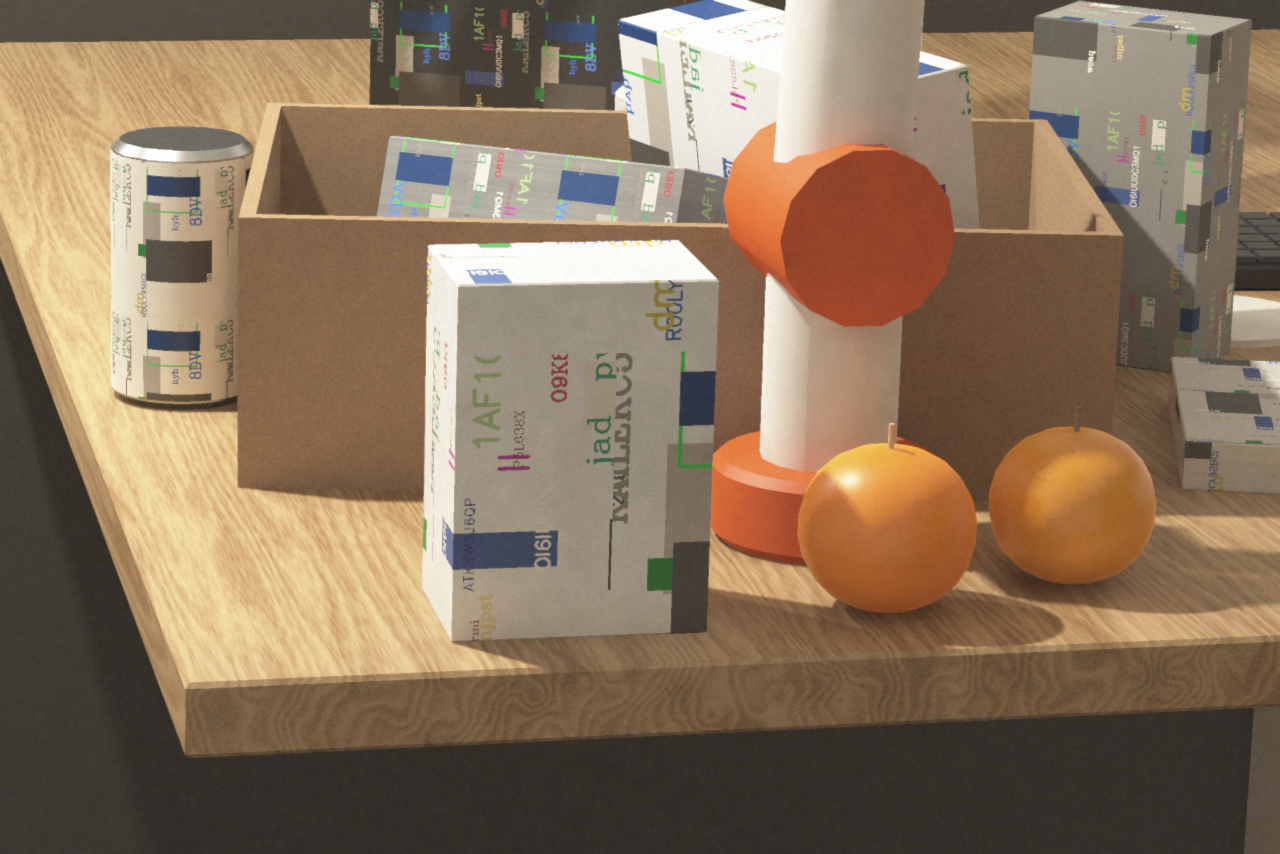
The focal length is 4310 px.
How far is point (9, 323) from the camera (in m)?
2.954
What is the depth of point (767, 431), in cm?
180.4
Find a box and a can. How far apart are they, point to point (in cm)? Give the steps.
Box: at (568, 439), depth ≈ 165.8 cm
Can: at (176, 265), depth ≈ 197.2 cm
Gap in the image plane ≈ 20.1 cm
Depth gap = 197.2 − 165.8 = 31.4 cm
Total distance = √(gap in the image plane² + depth gap²) = √(20.1² + 31.4²) = 37.3 cm
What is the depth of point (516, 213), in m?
1.973
